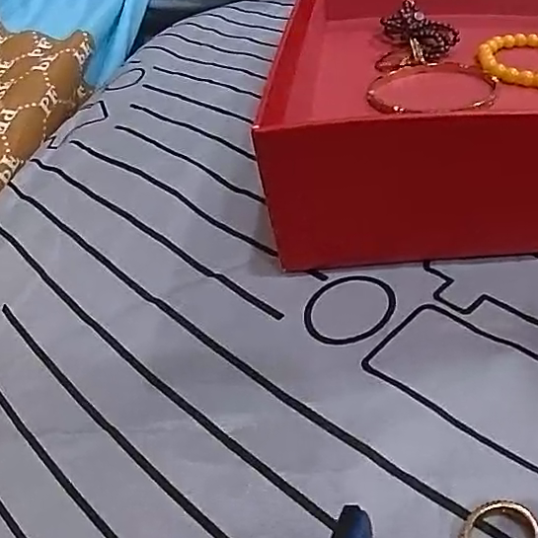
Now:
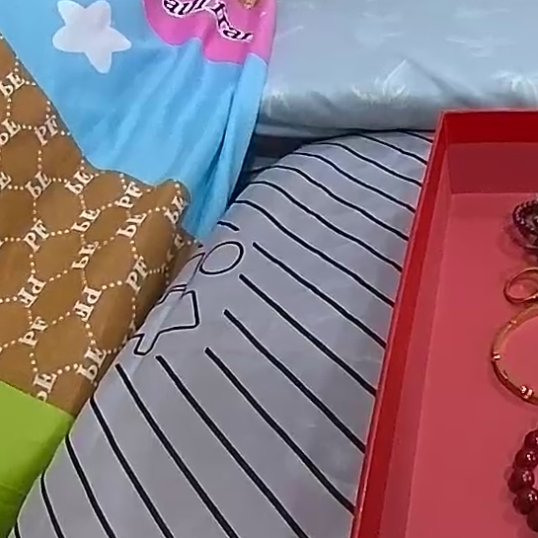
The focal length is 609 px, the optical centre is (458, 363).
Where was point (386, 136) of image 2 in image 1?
out of view
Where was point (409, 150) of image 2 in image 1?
[289, 2]
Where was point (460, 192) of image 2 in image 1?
[336, 18]
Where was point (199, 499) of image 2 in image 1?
[113, 212]
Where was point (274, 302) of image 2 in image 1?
[175, 93]
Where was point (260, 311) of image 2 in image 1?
[163, 100]
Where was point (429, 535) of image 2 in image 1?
hidden
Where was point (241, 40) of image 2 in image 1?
out of view
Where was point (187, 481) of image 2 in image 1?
[98, 204]
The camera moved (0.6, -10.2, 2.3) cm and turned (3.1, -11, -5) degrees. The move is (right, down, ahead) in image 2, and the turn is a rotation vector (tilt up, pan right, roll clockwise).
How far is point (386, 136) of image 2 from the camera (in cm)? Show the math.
Same point in image 1: out of view, so can't triangulate
Depth by eye ≈ 36.3 cm
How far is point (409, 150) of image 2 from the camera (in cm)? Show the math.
Same point in image 1: (289, 2)
Lens distortion: too large to triangulate
Depth by eye ≈ 34.7 cm
